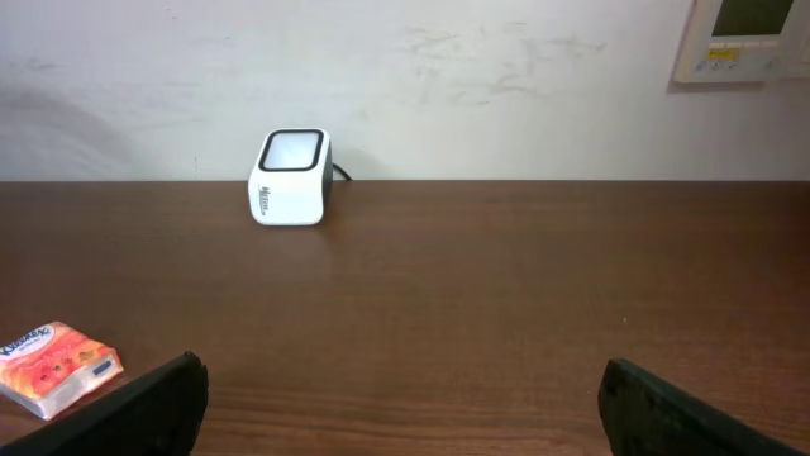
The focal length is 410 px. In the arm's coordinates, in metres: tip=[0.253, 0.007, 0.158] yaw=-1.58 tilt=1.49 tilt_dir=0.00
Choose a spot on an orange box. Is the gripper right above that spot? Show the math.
Orange box: at (57, 365)
Spot straight below the gripper: below the image
Gap right in the image ≈ -0.246 m
Gap up in the image ≈ 0.134 m
Image right, in the arm's axes = (cos(yaw), sin(yaw)) = (cos(-1.58), sin(-1.58)) = (-0.009, -1.000)
Image up, in the arm's axes = (-sin(yaw), cos(yaw)) = (1.000, -0.009)
Move = gap right × image right + gap up × image up = -0.246 × (-0.009, -1.000) + 0.134 × (1.000, -0.009) = (0.136, 0.245) m
New position = tip + move = (0.253, 0.007) + (0.136, 0.245) = (0.389, 0.252) m
Distance to move = √(0.136² + 0.245²) = 0.280 m
Lined up (within 0.02 m)? 0.280 ≥ 0.02, so no
